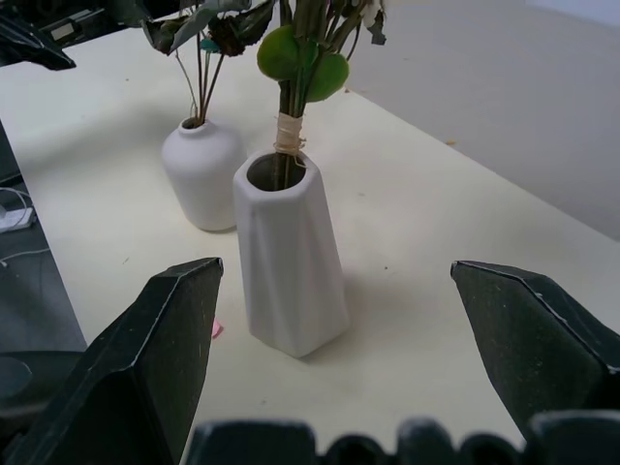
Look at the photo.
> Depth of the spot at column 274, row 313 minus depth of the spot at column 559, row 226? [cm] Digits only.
-9.8
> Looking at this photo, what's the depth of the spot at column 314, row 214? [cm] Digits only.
19.6
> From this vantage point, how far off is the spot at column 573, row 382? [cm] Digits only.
6.1
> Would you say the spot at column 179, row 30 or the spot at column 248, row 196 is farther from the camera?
spot at column 248, row 196
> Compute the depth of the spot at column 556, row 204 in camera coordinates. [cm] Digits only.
35.6
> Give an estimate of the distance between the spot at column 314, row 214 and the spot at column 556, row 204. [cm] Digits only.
28.1
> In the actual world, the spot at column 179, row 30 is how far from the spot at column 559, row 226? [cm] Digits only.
34.1
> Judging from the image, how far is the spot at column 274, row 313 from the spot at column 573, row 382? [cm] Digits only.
19.2
